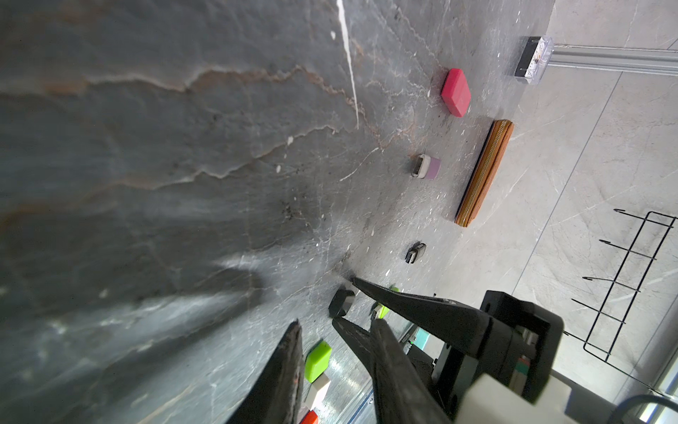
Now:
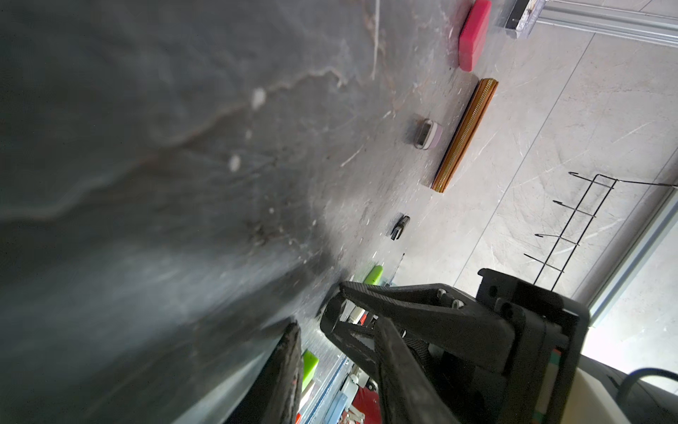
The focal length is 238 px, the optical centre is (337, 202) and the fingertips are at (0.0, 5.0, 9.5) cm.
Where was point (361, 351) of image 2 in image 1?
[357, 339]
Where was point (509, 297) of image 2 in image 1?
[497, 310]
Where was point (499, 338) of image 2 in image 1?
[473, 325]
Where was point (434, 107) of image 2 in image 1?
[428, 145]
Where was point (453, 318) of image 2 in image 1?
[440, 305]
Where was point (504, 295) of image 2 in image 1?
[494, 310]
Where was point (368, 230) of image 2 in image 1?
[374, 241]
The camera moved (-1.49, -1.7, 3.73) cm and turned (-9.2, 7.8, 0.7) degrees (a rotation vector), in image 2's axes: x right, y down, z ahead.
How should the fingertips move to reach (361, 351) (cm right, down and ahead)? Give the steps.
Same point in image 1: (357, 339)
Lens distortion: small
Without the rotation = (357, 339) rotated by (9.2, -7.8, -0.7) degrees = (326, 292)
Parallax in y = 292 - 351 = -59 px
Pixels from centre = 292 - 202 = 90 px
Depth = (focal length * move down - pixels from centre * move ahead) / parallax = (238 * (-1.7) - 90 * 3.73) / (-59) = (-404.6 - 335.7) / (-59) = -740.3 / (-59) = 12.5 cm
Right of the camera: about 1.3 cm
Down from the camera: about 7.3 cm
From the fingertips = (right, down, depth) - fingertips = (1.3, 7.3, 12.5) - (0.0, 5.0, 9.5) = (1.3, 2.3, 3.0) cm
Would closing now pinch that exact spot? no
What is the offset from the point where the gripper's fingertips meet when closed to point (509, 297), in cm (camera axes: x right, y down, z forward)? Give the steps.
Same point in image 1: (497, 310)
Lens distortion: small
Without the rotation = (497, 310) rotated by (9.2, -7.8, -0.7) degrees = (448, 259)
Parallax in x = 448 - 509 = -61 px
Pixels from centre = 448 - 337 = 111 px
Depth = (focal length * move right - pixels from centre * move ahead) / parallax = (238 * (-1.49) - 111 * 3.73) / (-61) = (-354.62 - 414.03) / (-61) = -768.65 / (-61) = 12.6 cm
Right of the camera: about 9.1 cm
Down from the camera: about 4.7 cm
From the fingertips = (right, down, depth) - fingertips = (9.1, 4.7, 12.6) - (0.0, 5.0, 9.5) = (9.1, -0.3, 3.1) cm
Would closing now pinch that exact spot? no
